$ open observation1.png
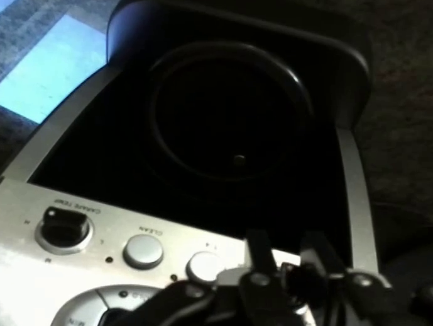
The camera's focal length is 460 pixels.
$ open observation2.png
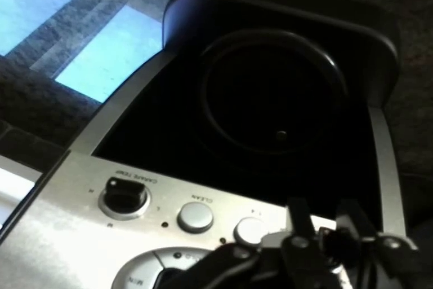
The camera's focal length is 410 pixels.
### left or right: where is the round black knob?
left

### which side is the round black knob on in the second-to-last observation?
left

